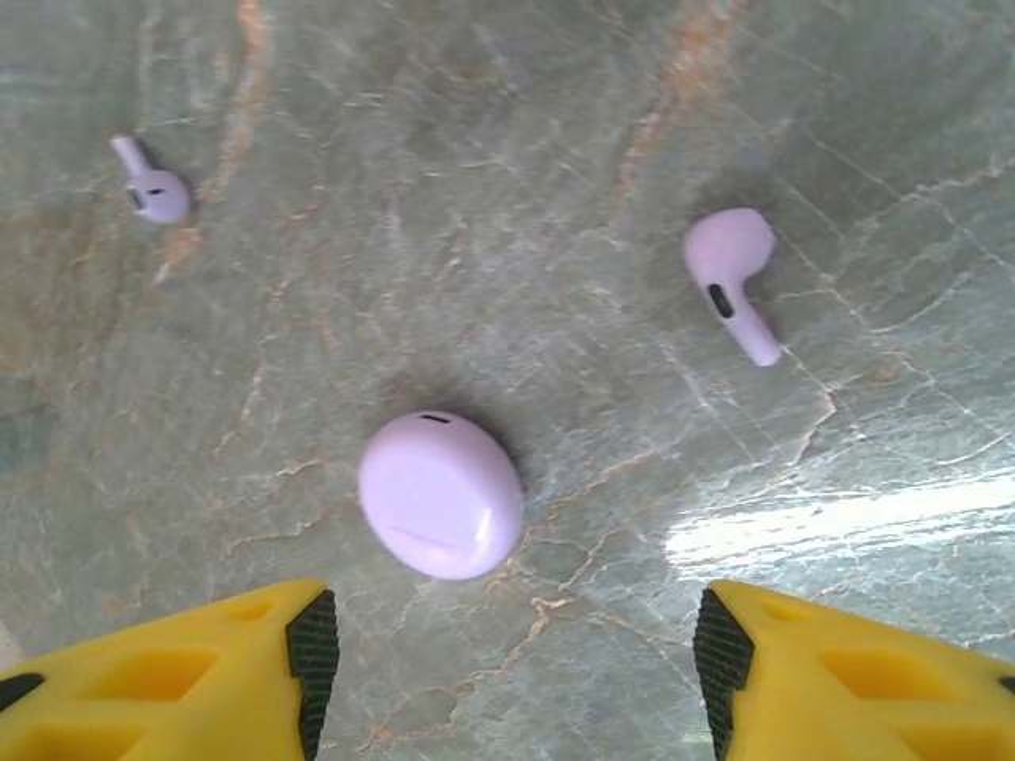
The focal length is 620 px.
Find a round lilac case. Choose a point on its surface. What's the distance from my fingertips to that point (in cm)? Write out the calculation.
Where the fingertips would meet: at (516, 608), depth ≈ 9.3 cm
Round lilac case: at (440, 493), depth ≈ 16.1 cm
Ahead = object depth - fingertip depth = 16.1 - 9.3 = 6.8 cm
Right of the fingertips ≈ -1.9 cm
Down from the fingertips ≈ -0.5 cm
Straight-line distance = √(ahead² + right² + down²) = √(6.8² + (-1.9)² + (-0.5)²) = 7.1 cm
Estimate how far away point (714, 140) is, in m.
0.12
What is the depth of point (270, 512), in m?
0.23
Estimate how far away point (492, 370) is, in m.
0.16
